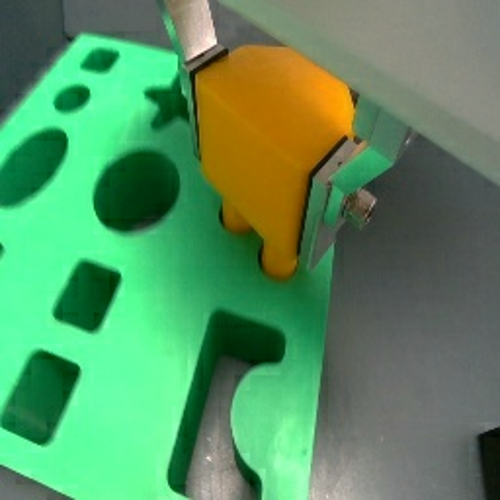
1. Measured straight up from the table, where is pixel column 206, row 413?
0.0 cm
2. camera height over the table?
18.8 cm
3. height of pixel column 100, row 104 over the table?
4.8 cm
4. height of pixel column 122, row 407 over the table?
4.9 cm
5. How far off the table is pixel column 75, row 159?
4.8 cm
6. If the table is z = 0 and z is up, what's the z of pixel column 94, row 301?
2.4 cm
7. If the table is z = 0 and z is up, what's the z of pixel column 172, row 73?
4.8 cm
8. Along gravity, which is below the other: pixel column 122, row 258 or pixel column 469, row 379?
pixel column 469, row 379
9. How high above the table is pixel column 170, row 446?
4.9 cm
